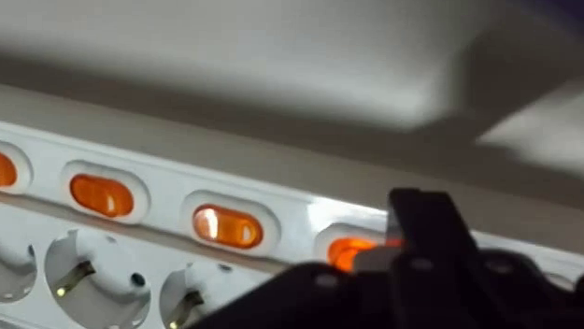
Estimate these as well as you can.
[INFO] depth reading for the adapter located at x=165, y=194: 8.3 inches
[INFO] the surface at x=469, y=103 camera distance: 8.3 inches
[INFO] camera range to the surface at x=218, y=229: 8.3 inches
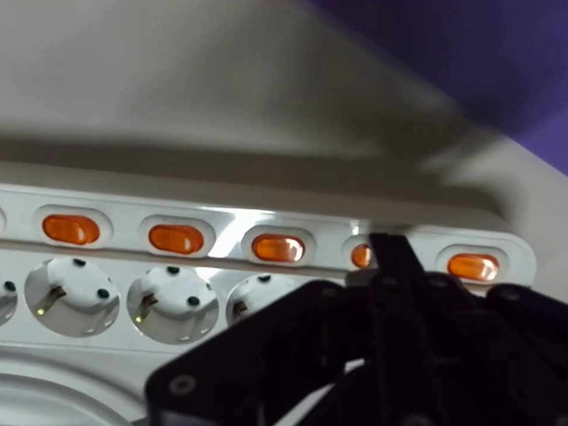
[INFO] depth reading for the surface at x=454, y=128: 8.1 inches
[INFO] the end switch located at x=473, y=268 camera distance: 7.4 inches
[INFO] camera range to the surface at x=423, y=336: 3.7 inches
